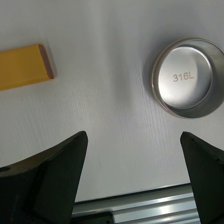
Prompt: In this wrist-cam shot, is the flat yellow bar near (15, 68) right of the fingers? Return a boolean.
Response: false

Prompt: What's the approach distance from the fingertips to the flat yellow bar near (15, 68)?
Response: approx. 4.9 in

